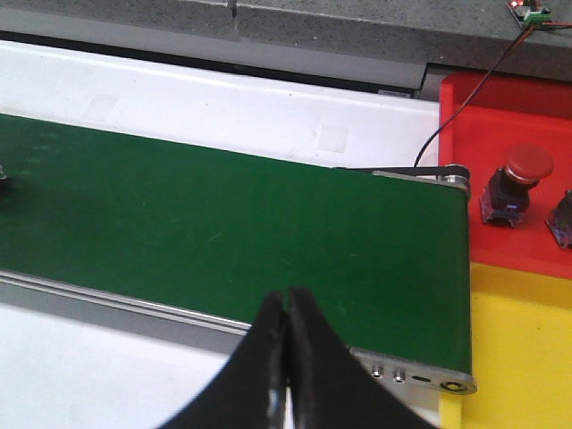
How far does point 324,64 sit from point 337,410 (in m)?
0.508

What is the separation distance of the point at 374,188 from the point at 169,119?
0.271 meters

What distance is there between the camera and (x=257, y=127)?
1.653ft

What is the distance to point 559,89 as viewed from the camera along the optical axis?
478mm

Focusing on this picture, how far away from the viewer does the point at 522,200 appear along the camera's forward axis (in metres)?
0.389

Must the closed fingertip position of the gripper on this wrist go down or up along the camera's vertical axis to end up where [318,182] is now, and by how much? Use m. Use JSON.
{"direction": "up", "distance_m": 0.050}

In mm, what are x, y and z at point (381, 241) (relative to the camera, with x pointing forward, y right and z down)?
(329, 73, 28)

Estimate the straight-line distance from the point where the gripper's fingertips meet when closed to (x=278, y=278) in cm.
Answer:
19.6

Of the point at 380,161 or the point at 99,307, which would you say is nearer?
the point at 99,307

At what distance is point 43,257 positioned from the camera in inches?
12.64

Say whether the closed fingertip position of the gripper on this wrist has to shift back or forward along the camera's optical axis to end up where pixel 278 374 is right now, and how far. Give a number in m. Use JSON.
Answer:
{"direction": "back", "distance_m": 0.038}

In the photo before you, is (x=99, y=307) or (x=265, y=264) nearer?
(x=265, y=264)

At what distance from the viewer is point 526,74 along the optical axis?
468 millimetres

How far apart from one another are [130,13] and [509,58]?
426 millimetres

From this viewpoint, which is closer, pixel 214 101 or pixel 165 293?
pixel 165 293

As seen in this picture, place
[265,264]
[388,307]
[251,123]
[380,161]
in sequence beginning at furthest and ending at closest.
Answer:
[251,123]
[380,161]
[265,264]
[388,307]

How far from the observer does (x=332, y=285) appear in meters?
0.308

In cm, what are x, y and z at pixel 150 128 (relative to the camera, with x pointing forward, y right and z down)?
(50.3, -15.1, -8.7)

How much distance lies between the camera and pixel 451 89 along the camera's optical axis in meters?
0.494

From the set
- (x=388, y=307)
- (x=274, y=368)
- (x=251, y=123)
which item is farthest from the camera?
(x=251, y=123)

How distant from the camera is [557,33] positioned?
445mm

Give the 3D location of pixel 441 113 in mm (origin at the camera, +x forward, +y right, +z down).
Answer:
(471, 168, -96)

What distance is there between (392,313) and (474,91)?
27.7 centimetres

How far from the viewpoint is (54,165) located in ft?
1.233

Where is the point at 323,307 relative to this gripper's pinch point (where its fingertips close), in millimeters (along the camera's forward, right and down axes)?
(182, 24, 38)

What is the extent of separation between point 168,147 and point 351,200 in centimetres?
16.5

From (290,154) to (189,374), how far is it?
244 mm
